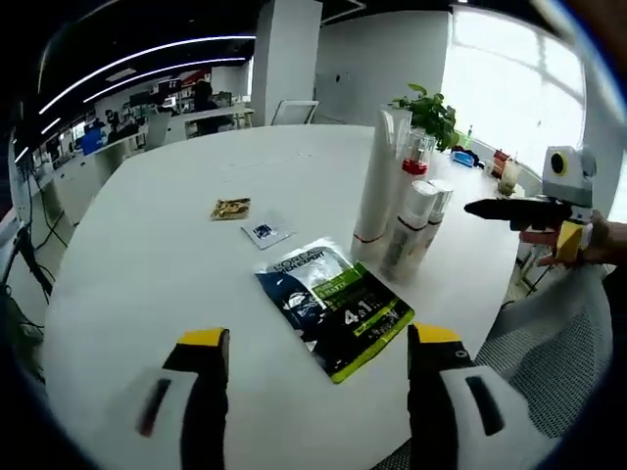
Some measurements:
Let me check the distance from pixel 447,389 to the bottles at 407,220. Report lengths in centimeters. around 16.9 cm
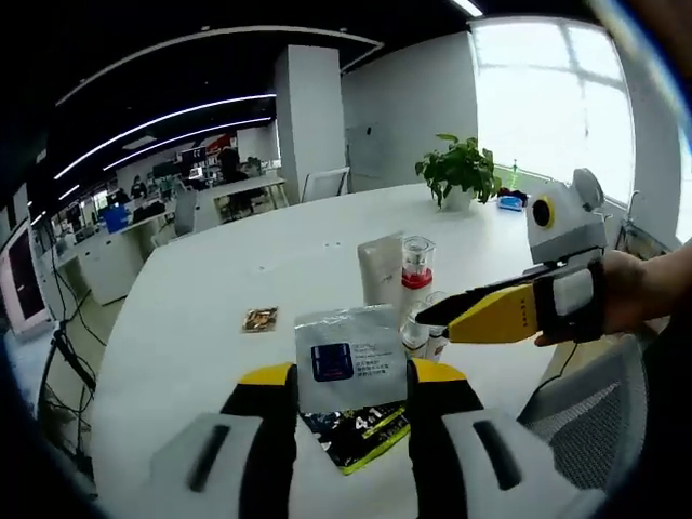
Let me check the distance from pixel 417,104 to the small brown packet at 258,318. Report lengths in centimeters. around 300.8 cm
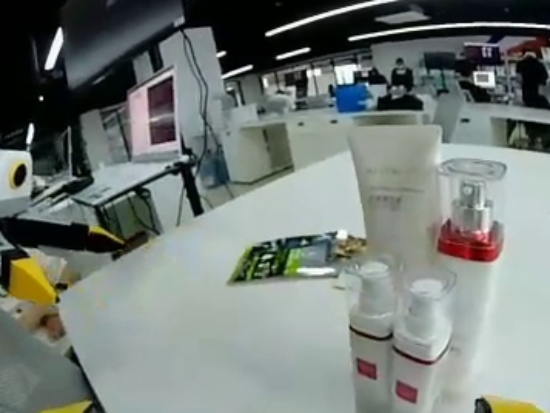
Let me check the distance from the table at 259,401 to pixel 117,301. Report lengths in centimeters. around 32.2 cm
